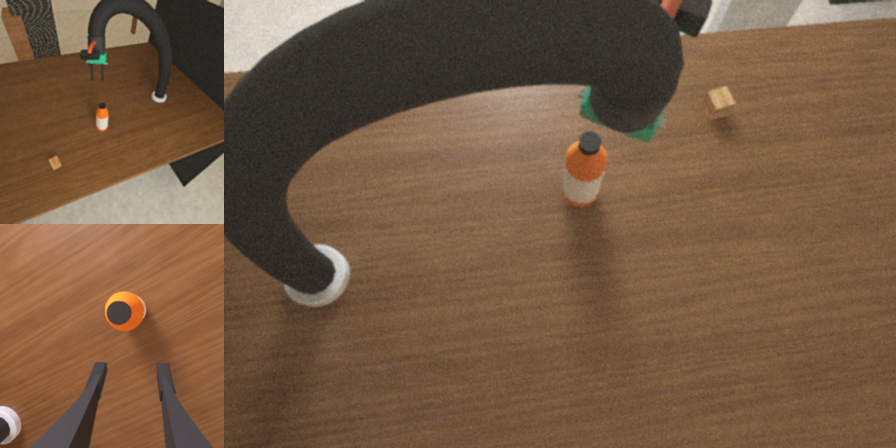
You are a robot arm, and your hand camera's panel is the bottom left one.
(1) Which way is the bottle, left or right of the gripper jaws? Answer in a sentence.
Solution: To center on the bottle, the arm must translate left.
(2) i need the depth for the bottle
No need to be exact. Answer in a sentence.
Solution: The bottle sits 235 mm from the camera.
